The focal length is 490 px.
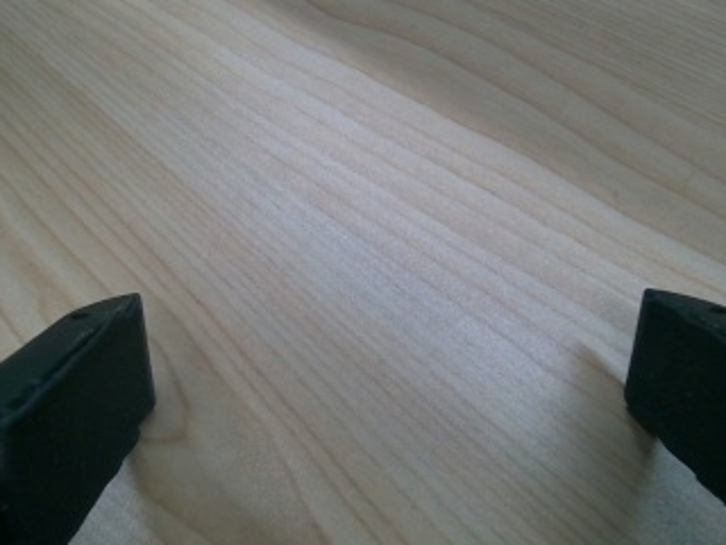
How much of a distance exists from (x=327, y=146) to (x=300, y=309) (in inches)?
1.74

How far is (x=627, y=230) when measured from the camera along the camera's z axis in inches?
4.48

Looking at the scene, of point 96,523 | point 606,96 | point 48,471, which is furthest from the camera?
point 606,96

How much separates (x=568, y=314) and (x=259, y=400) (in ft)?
0.214

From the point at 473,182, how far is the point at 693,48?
0.083 metres

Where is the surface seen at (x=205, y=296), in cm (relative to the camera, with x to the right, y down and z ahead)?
(-3.3, 0.5, 10.3)

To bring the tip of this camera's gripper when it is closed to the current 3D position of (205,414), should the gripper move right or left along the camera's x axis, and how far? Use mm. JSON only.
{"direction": "left", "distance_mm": 35}

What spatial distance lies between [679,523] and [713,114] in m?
0.102

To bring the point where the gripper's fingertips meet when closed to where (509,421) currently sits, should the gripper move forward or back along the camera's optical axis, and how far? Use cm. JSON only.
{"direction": "back", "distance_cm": 1.9}

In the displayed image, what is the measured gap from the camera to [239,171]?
0.389ft

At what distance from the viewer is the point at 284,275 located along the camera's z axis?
10.6cm

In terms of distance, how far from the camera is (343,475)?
8.8 cm

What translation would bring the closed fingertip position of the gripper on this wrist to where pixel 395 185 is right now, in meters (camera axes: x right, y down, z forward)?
(0.003, -0.027, 0.005)

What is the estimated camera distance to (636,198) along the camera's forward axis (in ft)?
0.387

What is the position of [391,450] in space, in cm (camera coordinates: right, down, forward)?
(0.5, 3.3, 9.1)

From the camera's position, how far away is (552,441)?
0.302ft

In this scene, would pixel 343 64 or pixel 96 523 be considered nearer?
pixel 96 523

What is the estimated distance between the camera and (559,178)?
120 mm

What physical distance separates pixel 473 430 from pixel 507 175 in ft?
0.200

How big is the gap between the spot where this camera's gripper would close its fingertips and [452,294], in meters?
0.016

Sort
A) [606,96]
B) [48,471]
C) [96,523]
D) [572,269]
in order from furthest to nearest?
[606,96] → [572,269] → [96,523] → [48,471]

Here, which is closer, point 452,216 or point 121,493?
point 121,493

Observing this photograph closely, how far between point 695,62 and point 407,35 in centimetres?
8.1

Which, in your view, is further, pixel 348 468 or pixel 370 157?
pixel 370 157

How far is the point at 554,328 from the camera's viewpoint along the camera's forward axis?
102 mm

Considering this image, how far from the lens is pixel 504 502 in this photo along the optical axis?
0.286ft

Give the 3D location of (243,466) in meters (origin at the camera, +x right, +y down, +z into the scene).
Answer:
(-0.022, 0.035, 0.088)
